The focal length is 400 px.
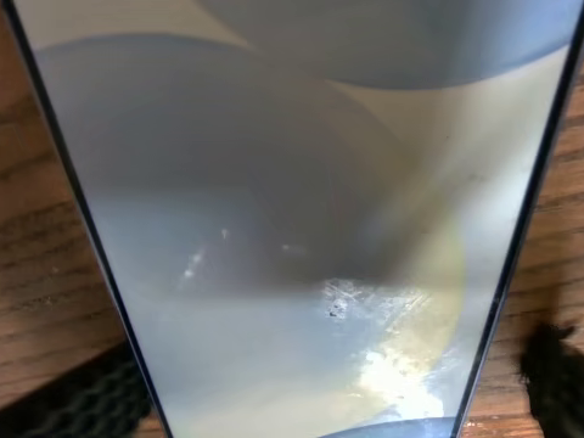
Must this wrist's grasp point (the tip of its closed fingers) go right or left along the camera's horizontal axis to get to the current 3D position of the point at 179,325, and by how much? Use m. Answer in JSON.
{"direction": "left", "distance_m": 0.030}

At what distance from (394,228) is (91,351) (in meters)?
0.081

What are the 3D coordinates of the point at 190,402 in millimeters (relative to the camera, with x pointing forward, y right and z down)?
(96, -24, 44)

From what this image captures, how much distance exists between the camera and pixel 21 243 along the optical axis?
0.084 m

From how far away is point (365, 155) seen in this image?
0.194 ft

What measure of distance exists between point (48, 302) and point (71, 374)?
0.088ft

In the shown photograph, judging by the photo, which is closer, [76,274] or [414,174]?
[414,174]

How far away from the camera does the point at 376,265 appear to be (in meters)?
0.070

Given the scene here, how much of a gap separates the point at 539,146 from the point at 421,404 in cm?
6.5

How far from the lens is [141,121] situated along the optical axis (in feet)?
0.197

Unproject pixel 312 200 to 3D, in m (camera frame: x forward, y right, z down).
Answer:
(0.064, 0.003, -0.003)

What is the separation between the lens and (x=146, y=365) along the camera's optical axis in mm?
91

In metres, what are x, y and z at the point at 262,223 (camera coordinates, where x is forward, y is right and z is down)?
(0.067, -0.005, 0.001)

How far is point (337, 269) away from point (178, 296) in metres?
0.031

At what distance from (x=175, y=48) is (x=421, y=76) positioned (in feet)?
0.109

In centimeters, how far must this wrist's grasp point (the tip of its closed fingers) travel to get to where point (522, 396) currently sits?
5.6

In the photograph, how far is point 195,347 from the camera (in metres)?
0.085

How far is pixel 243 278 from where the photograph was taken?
2.90 inches

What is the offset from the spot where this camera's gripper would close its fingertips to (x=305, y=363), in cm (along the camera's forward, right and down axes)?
(-1.0, -0.4, -0.3)

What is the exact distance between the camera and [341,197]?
63mm

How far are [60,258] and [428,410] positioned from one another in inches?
3.52

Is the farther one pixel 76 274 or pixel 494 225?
pixel 76 274

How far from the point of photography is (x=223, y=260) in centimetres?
7.2
